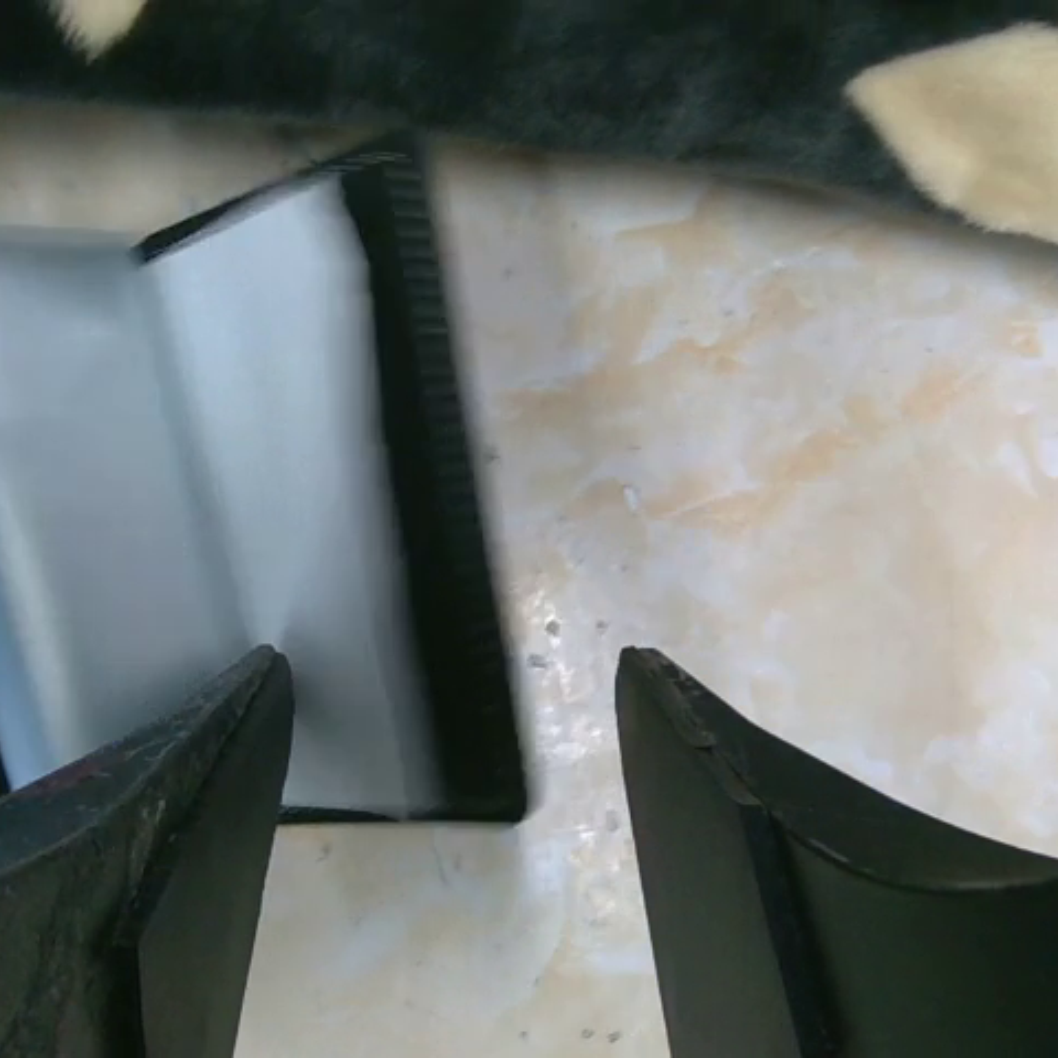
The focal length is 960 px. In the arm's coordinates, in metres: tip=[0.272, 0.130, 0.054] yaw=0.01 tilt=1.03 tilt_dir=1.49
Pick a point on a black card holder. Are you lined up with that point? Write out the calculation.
Black card holder: at (382, 192)
Going straight down, the gripper lands at: (458, 666)
Error right in the picture: about -0.014 m
Error up in the picture: about 0.064 m
Picture right, in the arm's axes = (cos(yaw), sin(yaw)) = (cos(0.01), sin(0.01)) = (1.000, 0.010)
Picture up, in the arm's axes = (-sin(yaw), cos(yaw)) = (-0.010, 1.000)
Move = error right * picture right + error up * picture up = -0.014 * (1.000, 0.010) + 0.064 * (-0.010, 1.000) = (-0.015, 0.064) m
New position = tip + move = (0.272, 0.130) + (-0.015, 0.064) = (0.257, 0.194) m
Length of the move = sqrt((-0.015)^2 + 0.064^2) = 0.066 m
Lined up (within 0.02 m)? 0.066 >= 0.02, so no
